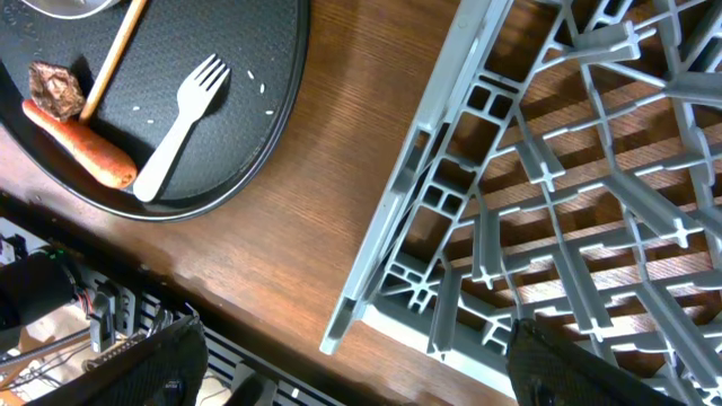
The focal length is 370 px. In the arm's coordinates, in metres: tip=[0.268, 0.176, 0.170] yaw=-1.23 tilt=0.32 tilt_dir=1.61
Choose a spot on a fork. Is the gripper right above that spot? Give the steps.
Fork: at (181, 124)
Spot straight below the gripper: (434, 179)
Gap right in the picture: about -0.212 m
Gap up in the picture: about 0.025 m
Picture right, in the arm's axes = (cos(yaw), sin(yaw)) = (cos(-1.23), sin(-1.23)) = (0.334, -0.942)
Picture up, in the arm's axes = (-sin(yaw), cos(yaw)) = (0.942, 0.334)
Move = gap right * picture right + gap up * picture up = -0.212 * (0.334, -0.942) + 0.025 * (0.942, 0.334) = (-0.047, 0.208) m
New position = tip + move = (0.268, 0.176) + (-0.047, 0.208) = (0.221, 0.384) m
Distance to move = sqrt((-0.047)^2 + 0.208^2) = 0.213 m
Lined up (within 0.02 m)? 0.213 >= 0.02, so no
